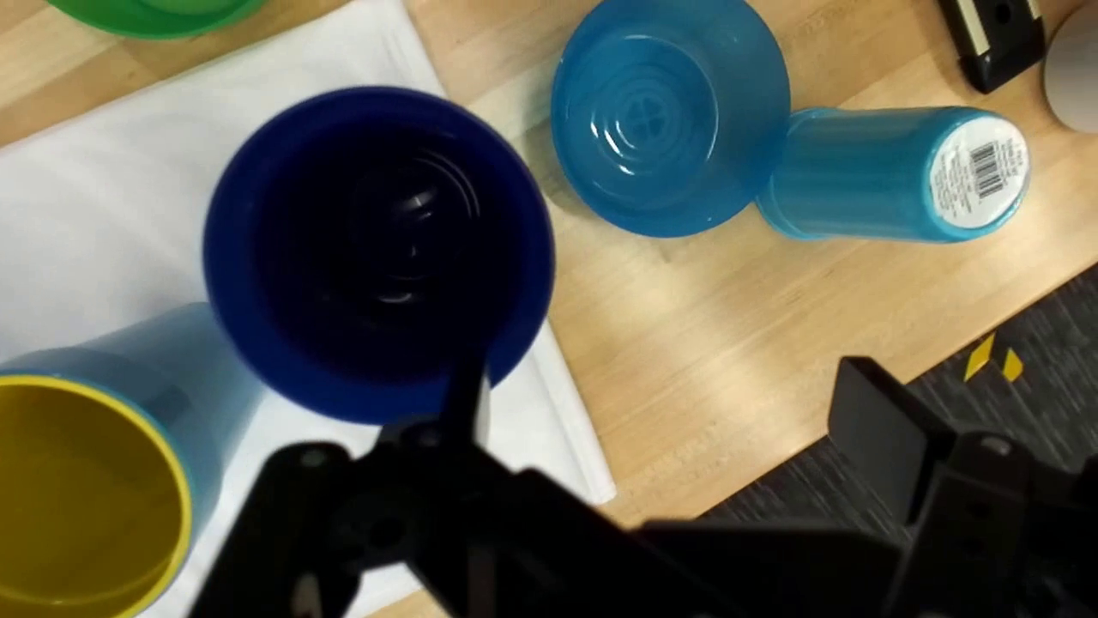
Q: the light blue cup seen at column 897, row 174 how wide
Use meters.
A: About 0.058 m.
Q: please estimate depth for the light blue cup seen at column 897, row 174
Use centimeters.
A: About 26.3 cm.
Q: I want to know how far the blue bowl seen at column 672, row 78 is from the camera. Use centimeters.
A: About 34.2 cm.
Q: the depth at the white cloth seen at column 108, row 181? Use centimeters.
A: About 30.5 cm.
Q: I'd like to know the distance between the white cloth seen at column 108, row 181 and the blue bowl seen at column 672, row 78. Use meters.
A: About 0.290 m.
